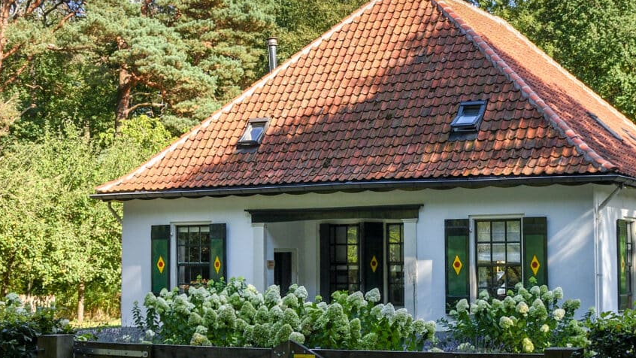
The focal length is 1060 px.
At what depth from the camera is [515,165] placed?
15031 millimetres

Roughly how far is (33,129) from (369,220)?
76.6 feet

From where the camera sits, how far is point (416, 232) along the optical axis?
16256 mm

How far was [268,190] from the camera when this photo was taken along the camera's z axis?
17093 millimetres

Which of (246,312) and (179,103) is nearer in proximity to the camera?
(246,312)

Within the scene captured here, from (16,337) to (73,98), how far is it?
103ft

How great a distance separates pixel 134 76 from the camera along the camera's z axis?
36067mm

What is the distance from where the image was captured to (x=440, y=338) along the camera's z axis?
50.6ft

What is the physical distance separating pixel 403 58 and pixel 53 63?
22.3 m

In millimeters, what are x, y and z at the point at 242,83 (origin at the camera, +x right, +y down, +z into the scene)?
(-2653, -3413, 37940)

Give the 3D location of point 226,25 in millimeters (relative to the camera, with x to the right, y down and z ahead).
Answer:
(-3281, -5554, 38700)

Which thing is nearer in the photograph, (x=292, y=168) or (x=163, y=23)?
(x=292, y=168)

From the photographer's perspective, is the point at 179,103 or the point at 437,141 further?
the point at 179,103

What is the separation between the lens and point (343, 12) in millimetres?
41147

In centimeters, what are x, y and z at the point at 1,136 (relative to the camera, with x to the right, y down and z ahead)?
(-1015, -140, 3534)

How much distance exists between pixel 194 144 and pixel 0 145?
17.2 metres

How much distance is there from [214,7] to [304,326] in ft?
96.2

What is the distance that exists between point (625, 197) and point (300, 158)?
5280mm

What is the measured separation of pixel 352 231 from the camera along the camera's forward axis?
60.7ft

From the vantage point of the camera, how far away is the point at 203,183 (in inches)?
712

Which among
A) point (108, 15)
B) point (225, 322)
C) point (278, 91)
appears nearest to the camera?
point (225, 322)

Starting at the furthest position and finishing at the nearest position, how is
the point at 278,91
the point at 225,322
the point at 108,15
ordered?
the point at 108,15 > the point at 278,91 > the point at 225,322

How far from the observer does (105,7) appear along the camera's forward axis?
113ft
